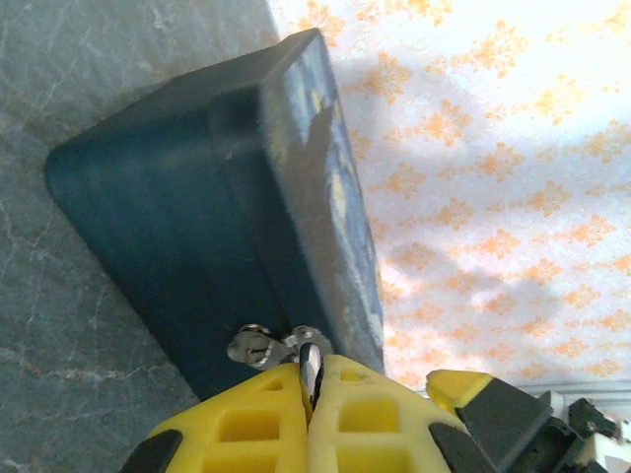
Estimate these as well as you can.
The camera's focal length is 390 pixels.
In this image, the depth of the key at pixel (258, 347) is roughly 14 cm.
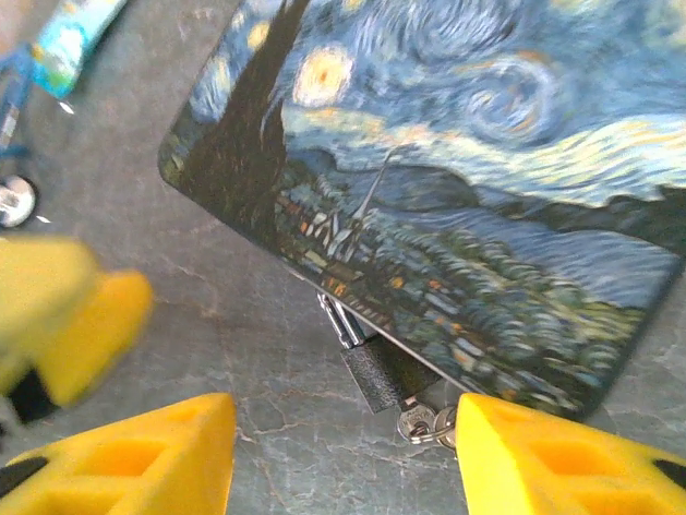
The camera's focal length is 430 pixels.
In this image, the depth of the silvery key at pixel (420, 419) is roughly 18 cm.
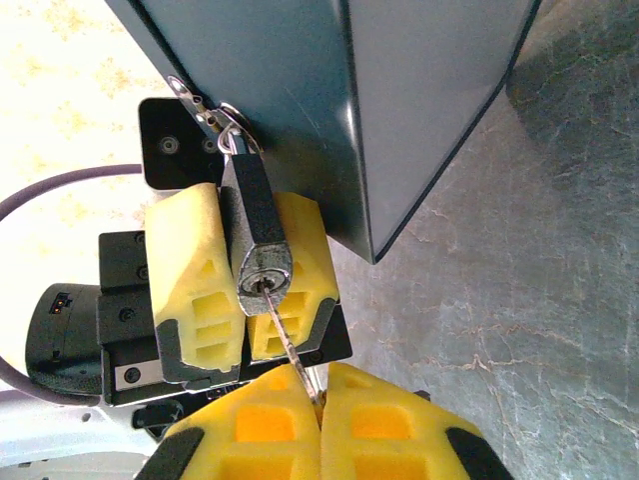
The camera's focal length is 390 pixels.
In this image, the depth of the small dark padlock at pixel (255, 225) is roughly 9 cm.
